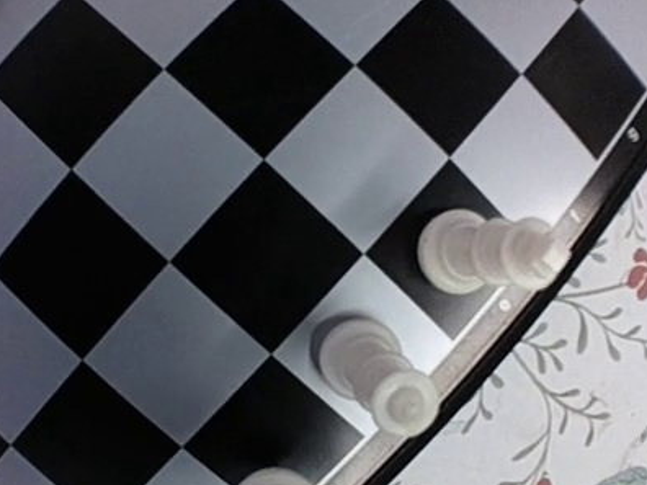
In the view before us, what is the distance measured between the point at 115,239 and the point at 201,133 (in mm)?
31

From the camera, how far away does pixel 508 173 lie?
0.442ft

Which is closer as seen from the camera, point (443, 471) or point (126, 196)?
point (126, 196)

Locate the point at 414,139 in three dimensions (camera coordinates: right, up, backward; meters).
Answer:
(0.022, 0.024, -0.130)

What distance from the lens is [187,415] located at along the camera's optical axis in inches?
4.88

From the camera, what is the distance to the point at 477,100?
0.13 meters

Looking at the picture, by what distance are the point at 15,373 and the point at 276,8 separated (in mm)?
108

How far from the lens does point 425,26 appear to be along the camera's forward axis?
0.13m

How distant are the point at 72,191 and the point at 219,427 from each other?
0.07m

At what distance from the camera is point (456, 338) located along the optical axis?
133mm

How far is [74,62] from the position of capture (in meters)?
0.12

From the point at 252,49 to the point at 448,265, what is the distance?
0.218 feet

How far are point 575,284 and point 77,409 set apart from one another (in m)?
0.14

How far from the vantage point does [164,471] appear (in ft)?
0.41

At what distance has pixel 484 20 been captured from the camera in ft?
0.44

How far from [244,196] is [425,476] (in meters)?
0.10

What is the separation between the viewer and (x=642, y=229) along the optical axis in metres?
0.16

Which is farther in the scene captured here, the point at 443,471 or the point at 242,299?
the point at 443,471

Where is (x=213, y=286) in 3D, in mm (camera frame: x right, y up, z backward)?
(-25, -10, -124)

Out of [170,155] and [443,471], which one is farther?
[443,471]

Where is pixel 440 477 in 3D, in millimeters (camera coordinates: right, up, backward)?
(35, -69, -152)
